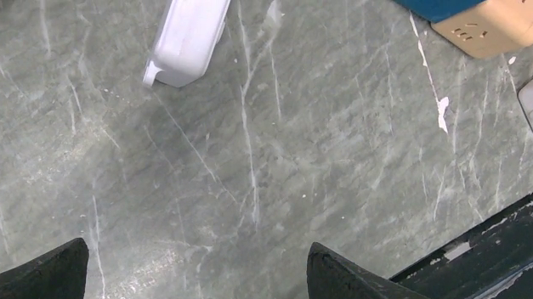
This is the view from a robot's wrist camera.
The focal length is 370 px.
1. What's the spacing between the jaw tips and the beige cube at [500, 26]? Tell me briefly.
29.5 centimetres.
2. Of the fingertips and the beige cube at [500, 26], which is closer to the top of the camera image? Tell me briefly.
The beige cube at [500, 26] is closer to the top edge than the fingertips.
